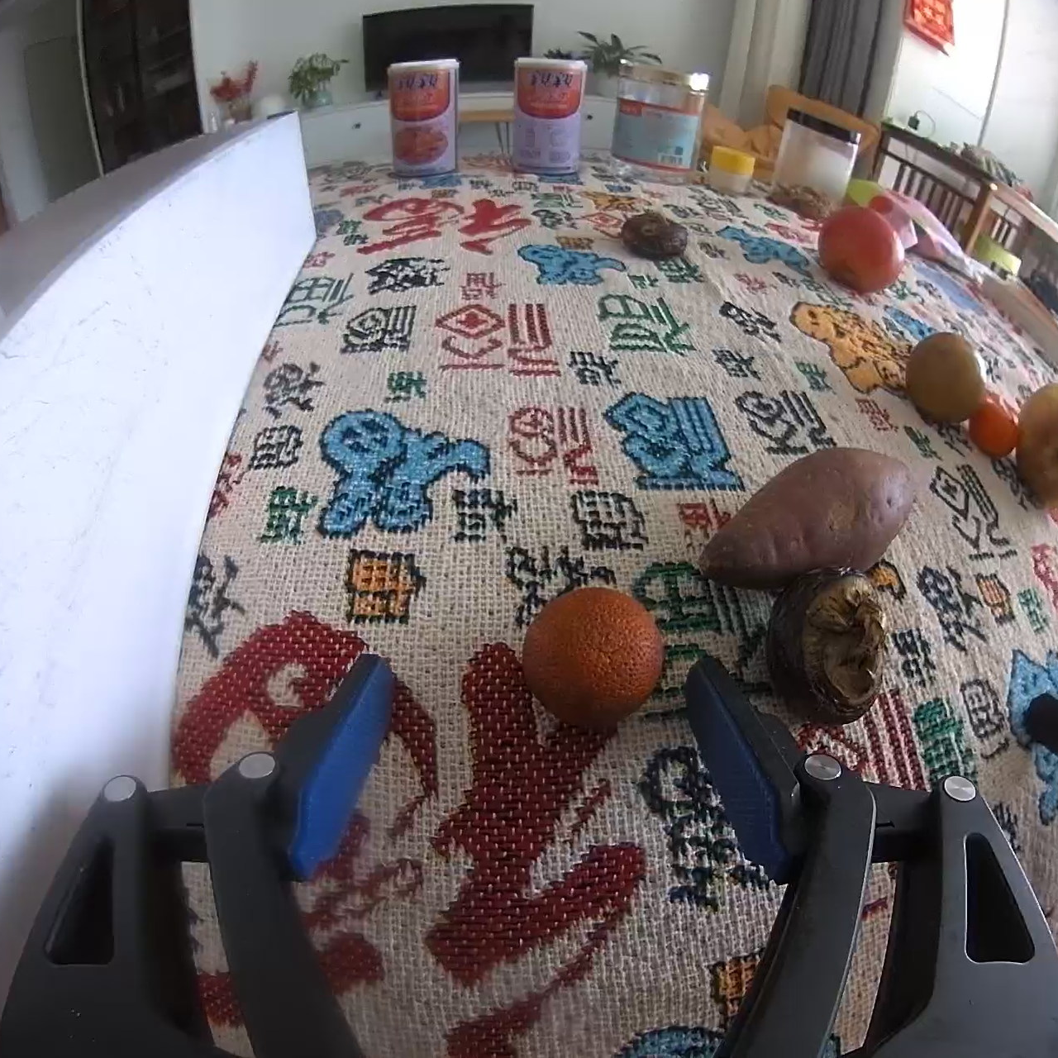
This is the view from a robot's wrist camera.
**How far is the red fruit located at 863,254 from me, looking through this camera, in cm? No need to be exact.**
26

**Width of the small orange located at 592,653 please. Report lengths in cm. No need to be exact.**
3

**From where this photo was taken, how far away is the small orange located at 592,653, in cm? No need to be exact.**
10

